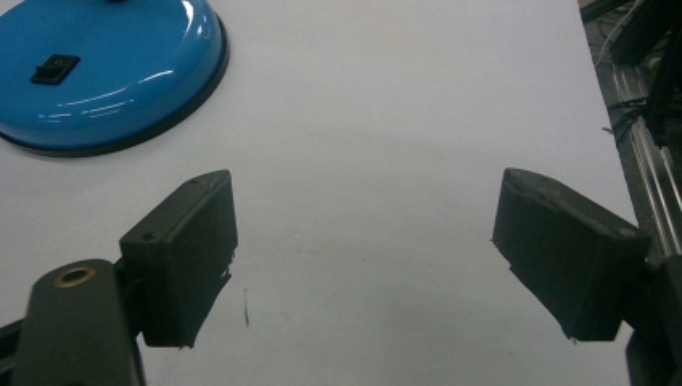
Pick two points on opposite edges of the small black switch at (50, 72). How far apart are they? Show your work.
Actual span ≈ 2.1 cm
Edge pixels: (40, 83), (68, 55)
Span in pixels = √((68 − 40)² + (83 − 55)²) = 40 px
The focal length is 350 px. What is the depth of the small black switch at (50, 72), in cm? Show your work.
Depth = focal length × actual span ÷ span in pixels = 350 × 2.1 ÷ 40 = 18.4 cm
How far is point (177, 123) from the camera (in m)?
0.190
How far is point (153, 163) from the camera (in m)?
0.177
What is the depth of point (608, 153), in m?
0.172
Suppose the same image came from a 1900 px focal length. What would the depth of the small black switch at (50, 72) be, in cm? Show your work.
Depth = focal length × actual span ÷ span in pixels = 1900 × 2.1 ÷ 40 = 99.8 cm
